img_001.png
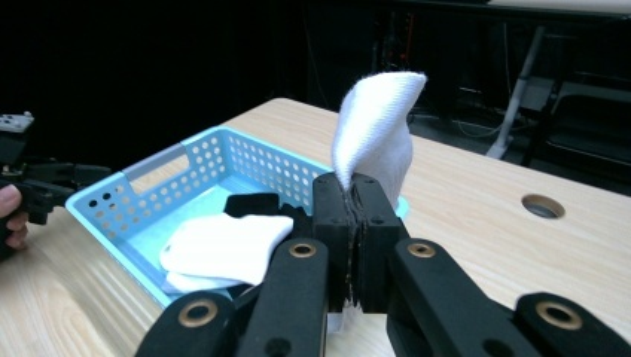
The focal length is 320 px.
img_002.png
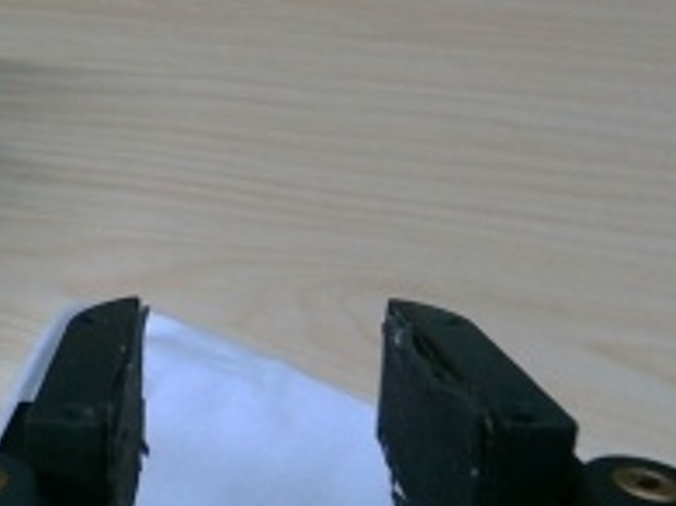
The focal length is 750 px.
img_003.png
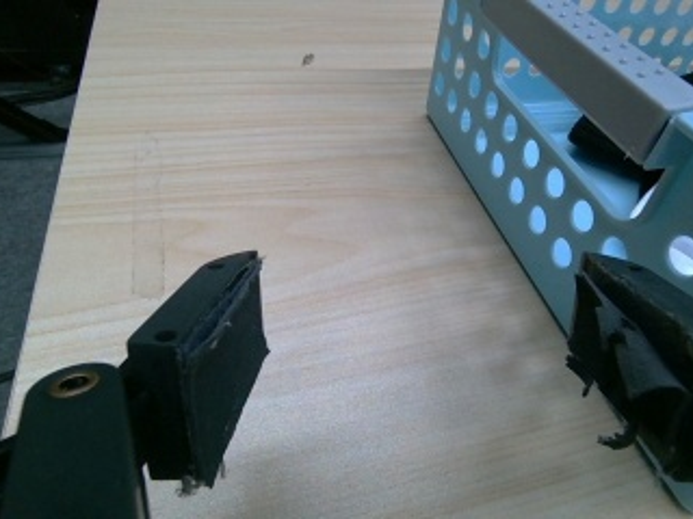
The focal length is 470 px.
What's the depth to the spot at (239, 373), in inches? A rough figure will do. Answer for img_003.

3

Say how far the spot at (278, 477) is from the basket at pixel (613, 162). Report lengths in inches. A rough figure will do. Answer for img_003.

7

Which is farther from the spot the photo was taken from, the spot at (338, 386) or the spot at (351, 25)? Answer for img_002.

spot at (351, 25)

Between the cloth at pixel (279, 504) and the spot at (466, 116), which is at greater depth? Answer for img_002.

spot at (466, 116)

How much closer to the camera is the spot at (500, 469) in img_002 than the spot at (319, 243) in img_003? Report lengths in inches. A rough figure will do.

4

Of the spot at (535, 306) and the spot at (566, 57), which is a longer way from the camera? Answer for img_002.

spot at (566, 57)

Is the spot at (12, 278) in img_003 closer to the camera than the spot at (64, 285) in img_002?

No

